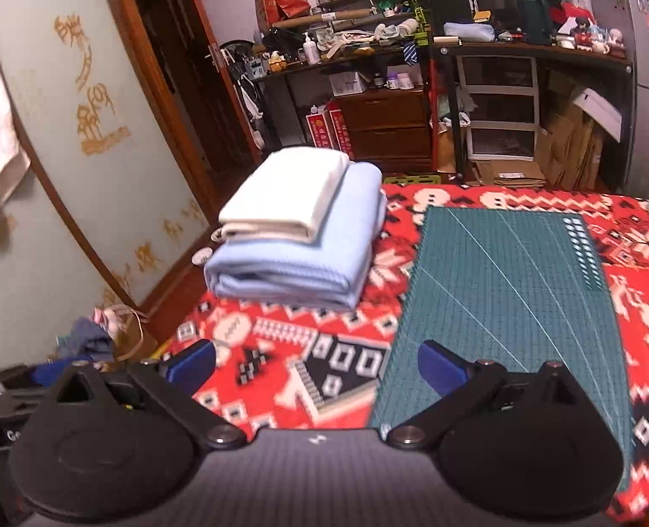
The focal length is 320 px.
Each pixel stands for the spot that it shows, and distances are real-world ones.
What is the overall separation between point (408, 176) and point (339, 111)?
58.6 cm

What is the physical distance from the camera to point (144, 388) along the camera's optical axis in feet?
0.213

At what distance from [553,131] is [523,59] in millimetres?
418

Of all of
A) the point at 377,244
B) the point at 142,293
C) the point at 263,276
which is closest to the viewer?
the point at 263,276

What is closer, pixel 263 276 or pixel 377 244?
pixel 263 276

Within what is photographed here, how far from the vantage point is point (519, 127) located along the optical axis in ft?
4.631

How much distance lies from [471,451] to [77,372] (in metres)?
0.097

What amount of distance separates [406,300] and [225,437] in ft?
1.183

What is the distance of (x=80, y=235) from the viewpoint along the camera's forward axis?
1021mm

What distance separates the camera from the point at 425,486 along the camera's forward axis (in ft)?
0.133

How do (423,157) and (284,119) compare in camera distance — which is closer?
(423,157)

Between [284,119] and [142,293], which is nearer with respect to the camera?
[142,293]

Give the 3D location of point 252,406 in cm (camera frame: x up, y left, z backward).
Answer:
(-16.3, 8.1, -32.6)

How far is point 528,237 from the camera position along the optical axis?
41.0 centimetres

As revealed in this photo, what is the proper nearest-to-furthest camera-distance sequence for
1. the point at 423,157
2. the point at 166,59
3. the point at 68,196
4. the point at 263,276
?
the point at 263,276 → the point at 68,196 → the point at 423,157 → the point at 166,59

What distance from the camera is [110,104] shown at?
105.2 centimetres

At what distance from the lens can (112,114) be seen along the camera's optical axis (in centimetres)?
107.5

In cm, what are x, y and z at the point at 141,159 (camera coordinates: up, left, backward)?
(50.3, 87.6, -126.6)

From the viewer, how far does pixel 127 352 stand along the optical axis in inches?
39.36

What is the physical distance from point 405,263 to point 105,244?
129.9cm

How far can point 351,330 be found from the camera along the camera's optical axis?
37.9cm

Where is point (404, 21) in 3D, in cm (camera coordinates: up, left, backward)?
(131.9, -44.5, -130.0)

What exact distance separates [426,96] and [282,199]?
1.349 meters
